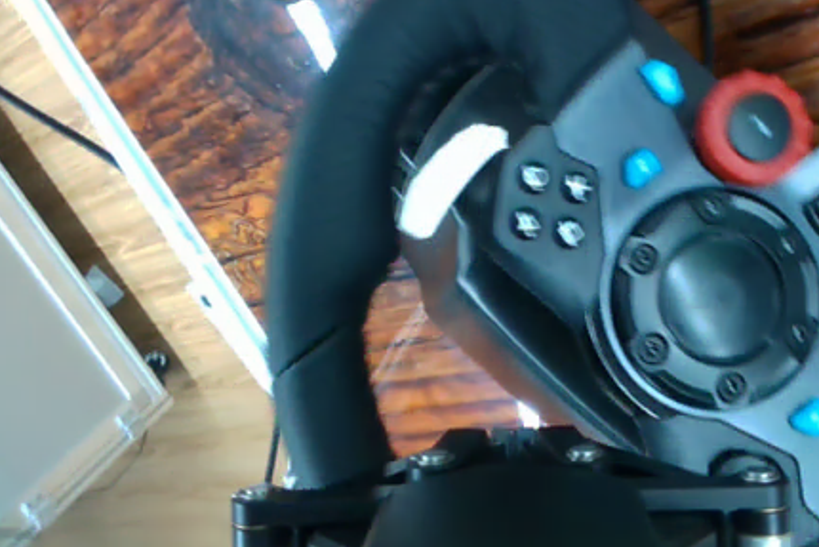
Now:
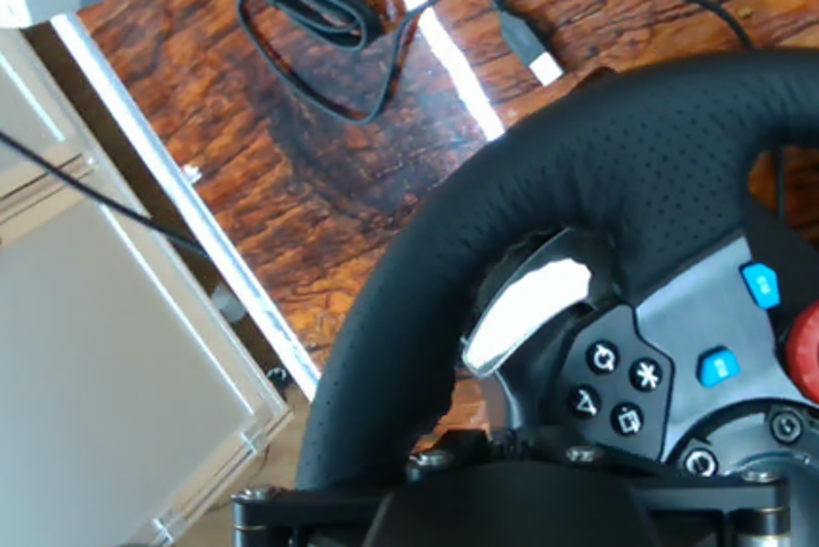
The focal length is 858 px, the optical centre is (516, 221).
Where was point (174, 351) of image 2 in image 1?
[45, 334]
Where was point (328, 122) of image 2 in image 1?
[255, 6]
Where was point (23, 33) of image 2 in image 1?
out of view
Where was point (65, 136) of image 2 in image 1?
out of view
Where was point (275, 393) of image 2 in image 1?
[153, 378]
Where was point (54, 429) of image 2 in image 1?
out of view
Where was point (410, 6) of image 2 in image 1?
out of view
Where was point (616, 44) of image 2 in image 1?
out of view
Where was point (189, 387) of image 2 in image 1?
[62, 372]
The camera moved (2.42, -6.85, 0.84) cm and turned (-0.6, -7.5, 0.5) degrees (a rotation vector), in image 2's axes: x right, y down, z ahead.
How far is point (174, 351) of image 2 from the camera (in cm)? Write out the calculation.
Same point in image 1: (45, 334)
Lens distortion: small
Corrected for the turn = (45, 334) rotated by (0.6, 7.5, -0.5) degrees = (183, 322)
Disparity in y = 322 - 351 = -29 px
Pixels from centre = 322 - 221 = 101 px
Depth = (focal length * move down - pixels from centre * move ahead) / disparity = (858 * (-6.85) - 101 * 0.84) / (-29) = (-5877.3 - 84.84) / (-29) = -5962.14 / (-29) = 205.6 cm
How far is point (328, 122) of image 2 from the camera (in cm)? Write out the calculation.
Same point in image 1: (255, 6)
Lens distortion: small
Corrected for the turn = (255, 6) rotated by (0.6, 7.5, -0.5) degrees = (371, 5)
Disparity in y = 5 - 122 = -117 px
Pixels from centre = 5 - 221 = -216 px
Depth = (focal length * move down - pixels from centre * move ahead) / disparity = (858 * (-6.85) - (-216) * 0.84) / (-117) = (-5877.3 - (-181.44)) / (-117) = -5695.86 / (-117) = 48.7 cm
